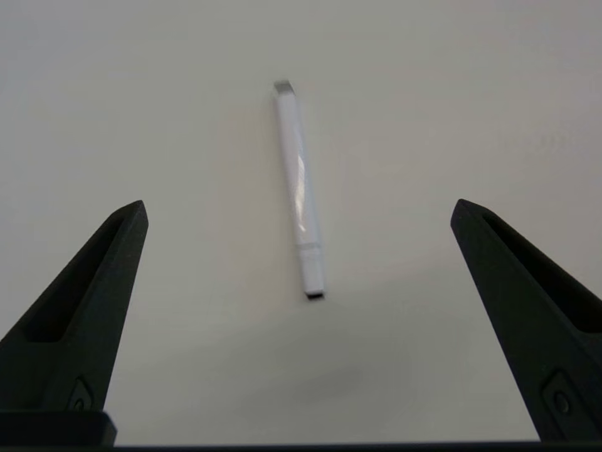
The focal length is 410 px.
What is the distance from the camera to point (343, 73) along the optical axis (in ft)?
1.011

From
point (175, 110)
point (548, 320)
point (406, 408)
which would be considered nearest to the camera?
point (548, 320)

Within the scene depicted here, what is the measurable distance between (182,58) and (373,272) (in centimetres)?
22.4

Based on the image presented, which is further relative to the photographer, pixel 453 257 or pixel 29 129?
pixel 29 129

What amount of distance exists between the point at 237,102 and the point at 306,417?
0.239m

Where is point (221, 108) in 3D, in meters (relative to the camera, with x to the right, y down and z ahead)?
(-0.062, -0.091, 0.312)

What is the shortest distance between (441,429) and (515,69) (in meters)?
0.258

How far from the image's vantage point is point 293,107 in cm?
30.4

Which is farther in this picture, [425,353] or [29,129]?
[29,129]

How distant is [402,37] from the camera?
12.11 inches

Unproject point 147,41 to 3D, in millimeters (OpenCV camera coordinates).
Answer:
(-126, -150, 322)

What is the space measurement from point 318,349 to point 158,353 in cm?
12.1

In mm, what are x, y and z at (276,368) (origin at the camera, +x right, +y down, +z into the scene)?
(-18, 103, 290)

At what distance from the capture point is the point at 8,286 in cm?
31.1

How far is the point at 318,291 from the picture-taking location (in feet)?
0.944

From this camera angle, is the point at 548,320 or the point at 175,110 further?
the point at 175,110

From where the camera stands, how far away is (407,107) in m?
0.302

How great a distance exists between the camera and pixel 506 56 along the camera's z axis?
301 millimetres

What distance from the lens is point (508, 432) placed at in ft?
0.902

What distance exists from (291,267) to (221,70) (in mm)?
163

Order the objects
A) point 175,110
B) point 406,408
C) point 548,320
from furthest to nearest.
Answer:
1. point 175,110
2. point 406,408
3. point 548,320

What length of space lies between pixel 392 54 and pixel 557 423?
0.925 feet

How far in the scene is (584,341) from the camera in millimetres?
73
